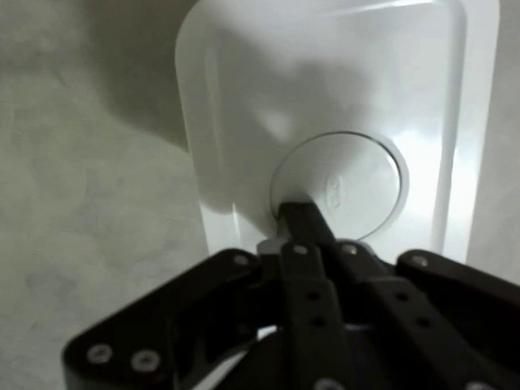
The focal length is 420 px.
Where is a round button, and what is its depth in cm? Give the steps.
Location: (359, 182)
Opposite edges: (286, 158), (396, 206)
Size in the image = √((396 − 286)² + (206 − 158)²) = 120 px
Physical size ≈ 4.9 cm
Depth = focal length × physical size / size in the image = 420 × 4.9 / 120 = 17.1 cm
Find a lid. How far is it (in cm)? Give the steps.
Location: (295, 78)
Opposite edges: (183, 115), (487, 118)
Size in the image = √((487 − 183)² + (118 − 115)²) = 304 px
Physical size ≈ 10.9 cm
Depth = focal length × physical size / size in the image = 420 × 10.9 / 304 = 15.1 cm
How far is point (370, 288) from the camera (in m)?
0.102
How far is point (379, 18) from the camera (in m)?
0.139
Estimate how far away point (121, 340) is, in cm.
8.9
